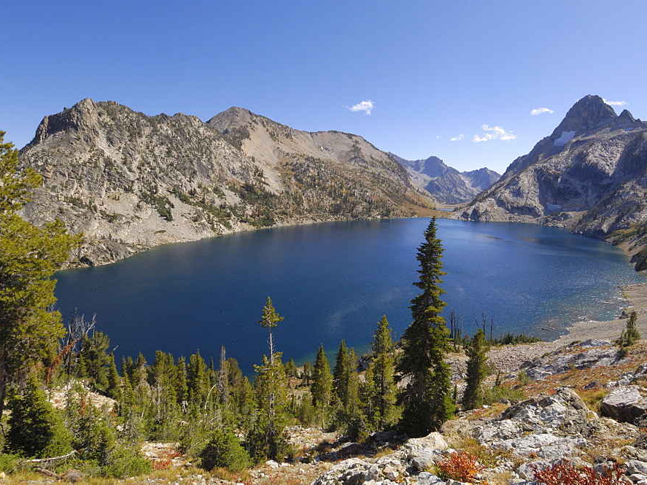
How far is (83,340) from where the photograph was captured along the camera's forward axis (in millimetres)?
46567

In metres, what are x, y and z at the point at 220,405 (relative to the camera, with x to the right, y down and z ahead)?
(-12.35, 19.67, 38.44)

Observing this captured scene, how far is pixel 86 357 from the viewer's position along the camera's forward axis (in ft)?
191

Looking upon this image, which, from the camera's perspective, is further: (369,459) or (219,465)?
(219,465)

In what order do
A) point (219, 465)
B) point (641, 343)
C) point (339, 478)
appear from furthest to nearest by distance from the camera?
point (641, 343) > point (219, 465) > point (339, 478)

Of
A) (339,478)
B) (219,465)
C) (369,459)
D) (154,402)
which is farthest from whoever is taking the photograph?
(154,402)

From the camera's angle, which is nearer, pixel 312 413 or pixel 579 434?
pixel 579 434

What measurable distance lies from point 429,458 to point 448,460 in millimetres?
800

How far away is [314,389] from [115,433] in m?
39.1

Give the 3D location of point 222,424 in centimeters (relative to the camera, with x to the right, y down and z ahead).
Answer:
(-838, 1515, 2664)

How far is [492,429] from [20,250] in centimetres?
2366

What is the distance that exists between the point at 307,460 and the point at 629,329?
5442 cm

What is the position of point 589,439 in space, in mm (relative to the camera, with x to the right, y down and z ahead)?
(9601, 7136, 11647)

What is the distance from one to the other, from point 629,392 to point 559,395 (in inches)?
110

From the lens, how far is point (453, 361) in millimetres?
63992

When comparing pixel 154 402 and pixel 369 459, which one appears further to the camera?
pixel 154 402

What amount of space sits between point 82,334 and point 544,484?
142 feet

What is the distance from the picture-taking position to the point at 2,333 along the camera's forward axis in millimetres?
15811

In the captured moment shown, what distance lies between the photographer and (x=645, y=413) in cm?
1212

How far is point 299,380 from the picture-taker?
65750 millimetres

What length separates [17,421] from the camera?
15.0m

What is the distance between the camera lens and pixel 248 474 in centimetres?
1681

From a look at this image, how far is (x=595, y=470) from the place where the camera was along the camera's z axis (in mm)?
8478
